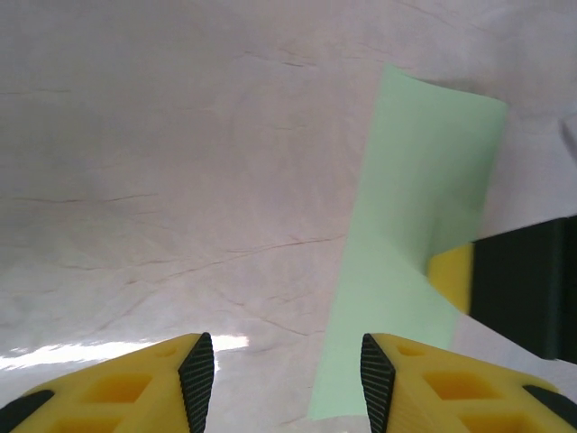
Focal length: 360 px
need distance the surface at <66, 25> to the surface at <480, 168>
[m] Leave out the unit. -> 0.246
What distance separates the surface at <548, 293> from the camera in m? Leave out the unit. -> 0.148
Which is further into the scene, the surface at <227, 311> or the surface at <136, 58>? -> surface at <227, 311>
Any idea how far the surface at <548, 293> is from the surface at <221, 197> in m? Leave out the unit. -> 0.143
What depth does the camera see the surface at <480, 168> at in m? Leave out the unit. -> 0.243
What distance separates the surface at <377, 31> from the camera in m? Leave out the unit. -> 0.173
Tell me whether the surface at <221, 197> is closer to the camera than the surface at <66, 25>. -> no
